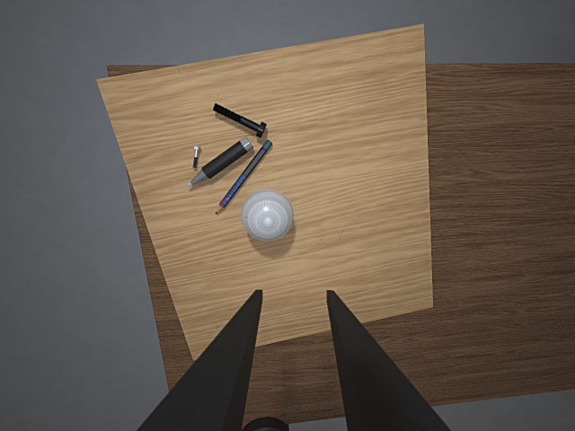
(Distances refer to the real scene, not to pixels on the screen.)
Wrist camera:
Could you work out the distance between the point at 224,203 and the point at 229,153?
around 6.6 centimeters
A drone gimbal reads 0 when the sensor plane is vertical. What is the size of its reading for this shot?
around 75°
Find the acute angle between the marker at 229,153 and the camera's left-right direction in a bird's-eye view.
around 34°
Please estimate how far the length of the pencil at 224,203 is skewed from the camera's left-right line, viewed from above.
around 51°
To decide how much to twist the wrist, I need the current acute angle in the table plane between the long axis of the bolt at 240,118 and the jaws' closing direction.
around 25°
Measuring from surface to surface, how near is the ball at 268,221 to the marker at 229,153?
around 4.8 centimeters
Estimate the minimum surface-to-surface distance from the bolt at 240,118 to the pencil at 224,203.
around 0.7 centimeters
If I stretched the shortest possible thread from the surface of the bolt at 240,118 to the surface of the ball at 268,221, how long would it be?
around 6.5 centimeters
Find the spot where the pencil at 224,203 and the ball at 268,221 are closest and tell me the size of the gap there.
around 2.2 centimeters
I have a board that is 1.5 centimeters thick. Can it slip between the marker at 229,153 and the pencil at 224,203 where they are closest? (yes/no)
no
